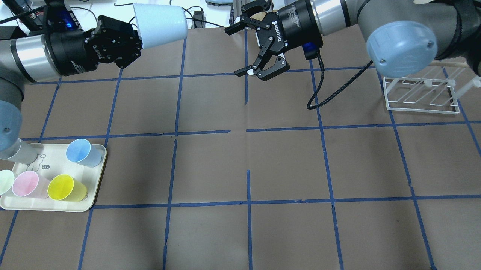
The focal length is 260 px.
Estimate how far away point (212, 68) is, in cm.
99.7
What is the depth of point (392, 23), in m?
0.342
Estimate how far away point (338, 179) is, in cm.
80.1
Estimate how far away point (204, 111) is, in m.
0.925
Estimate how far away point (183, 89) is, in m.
0.970
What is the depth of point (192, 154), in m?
0.860
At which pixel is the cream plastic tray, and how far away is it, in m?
(90, 177), 0.841 m
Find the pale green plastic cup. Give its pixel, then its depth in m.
(7, 179), 0.801 m
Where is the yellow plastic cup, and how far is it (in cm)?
(62, 187), 79.6 cm
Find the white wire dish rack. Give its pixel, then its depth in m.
(423, 93), 0.852 m
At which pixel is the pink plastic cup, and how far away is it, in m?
(29, 184), 0.804 m
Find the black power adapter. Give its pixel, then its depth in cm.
(199, 18), 120.5 cm
